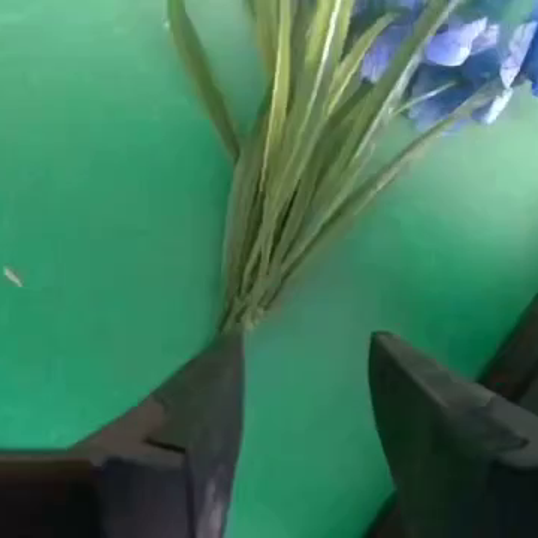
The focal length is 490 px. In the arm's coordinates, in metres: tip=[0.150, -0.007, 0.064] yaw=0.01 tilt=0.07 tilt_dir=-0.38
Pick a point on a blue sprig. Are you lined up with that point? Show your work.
Blue sprig: at (496, 51)
Spot straight below the gripper: (282, 255)
Error right in the picture ≈ 0.066 m
Error up in the picture ≈ 0.065 m
Picture right, in the arm's axes = (cos(yaw), sin(yaw)) = (cos(0.01), sin(0.01)) = (1.000, 0.010)
Picture up, in the arm's axes = (-sin(yaw), cos(yaw)) = (-0.010, 1.000)
Move = error right * picture right + error up * picture up = 0.066 * (1.000, 0.010) + 0.065 * (-0.010, 1.000) = (0.065, 0.066) m
Goal = tip + move = (0.150, -0.007) + (0.065, 0.066) = (0.215, 0.059) m
Distance to move = sqrt(0.065^2 + 0.066^2) = 0.093 m
Lined up (within 0.02 m)? 0.093 >= 0.02, so no
